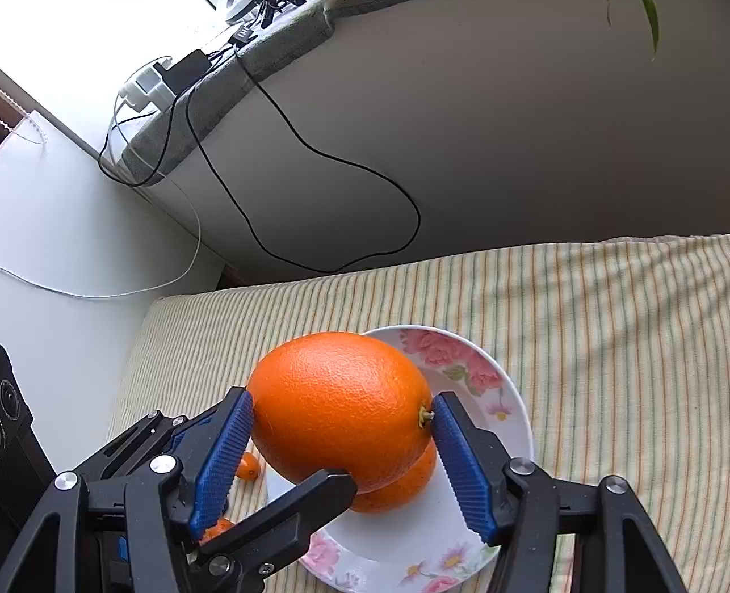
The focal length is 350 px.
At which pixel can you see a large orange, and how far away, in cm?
[335, 408], 10.1 cm

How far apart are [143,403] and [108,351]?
136mm

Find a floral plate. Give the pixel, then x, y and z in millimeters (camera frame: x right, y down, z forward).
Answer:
[499, 403], at (78, 60, 183)

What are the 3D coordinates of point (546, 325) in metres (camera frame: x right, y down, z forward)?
(0.124, 0.019, 0.213)

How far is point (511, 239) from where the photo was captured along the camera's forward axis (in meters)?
0.491

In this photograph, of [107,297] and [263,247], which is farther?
[263,247]

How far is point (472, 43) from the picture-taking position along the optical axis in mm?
253

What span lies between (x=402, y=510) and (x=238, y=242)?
0.541m

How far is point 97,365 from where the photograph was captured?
428 mm

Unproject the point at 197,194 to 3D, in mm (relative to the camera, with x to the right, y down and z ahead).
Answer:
(-265, -165, 496)

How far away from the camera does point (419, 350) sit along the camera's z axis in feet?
0.744

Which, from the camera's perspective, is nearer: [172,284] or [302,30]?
[302,30]

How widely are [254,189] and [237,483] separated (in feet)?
1.273

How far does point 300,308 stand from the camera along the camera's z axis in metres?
0.334

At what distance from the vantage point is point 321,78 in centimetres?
31.1

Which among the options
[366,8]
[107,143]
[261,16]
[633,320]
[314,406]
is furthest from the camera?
[107,143]

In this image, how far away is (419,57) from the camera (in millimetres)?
277

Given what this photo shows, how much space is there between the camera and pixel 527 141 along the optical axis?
13.31 inches

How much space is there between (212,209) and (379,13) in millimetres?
407

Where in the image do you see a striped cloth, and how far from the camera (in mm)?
(619, 346), 180 mm
